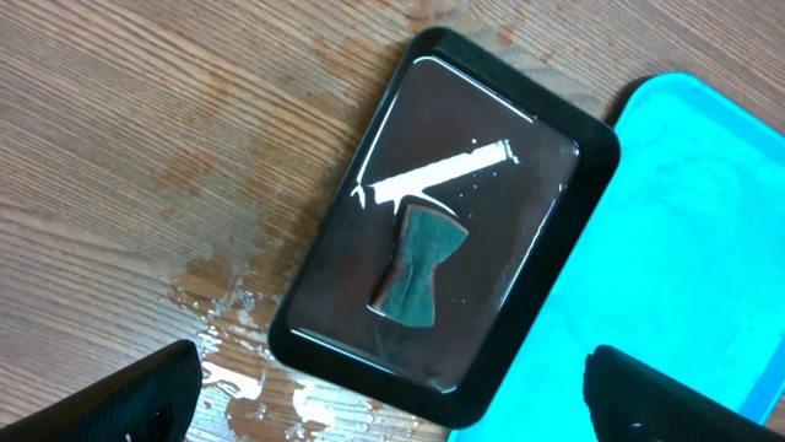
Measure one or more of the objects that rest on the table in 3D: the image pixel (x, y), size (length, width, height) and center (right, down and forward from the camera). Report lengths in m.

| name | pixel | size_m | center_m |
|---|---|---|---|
| black rectangular tray | [461, 405] | [0.279, 0.193, 0.035] | [0.043, 0.017, 0.321] |

